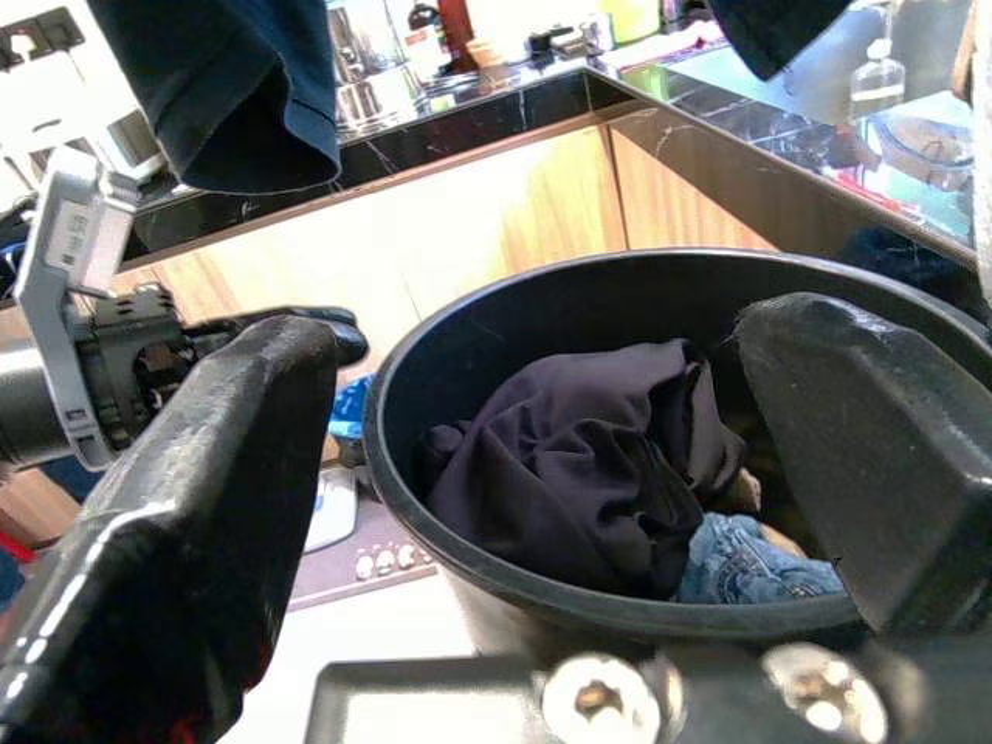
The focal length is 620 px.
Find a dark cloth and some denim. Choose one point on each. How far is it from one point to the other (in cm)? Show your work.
Dark cloth: at (583, 476), depth ≈ 32.7 cm
Denim: at (735, 566), depth ≈ 32.9 cm
Offset across the image ≈ 9.5 cm
Depth offset = 32.9 - 32.7 = 0.2 cm
Straight-line distance = √(offset across the image² + depth offset²) = √(9.5² + 0.2²) = 9.5 cm
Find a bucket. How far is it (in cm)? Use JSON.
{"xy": [459, 341], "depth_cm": 41.7}
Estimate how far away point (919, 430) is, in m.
0.06
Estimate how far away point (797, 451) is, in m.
0.09
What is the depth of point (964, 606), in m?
0.06
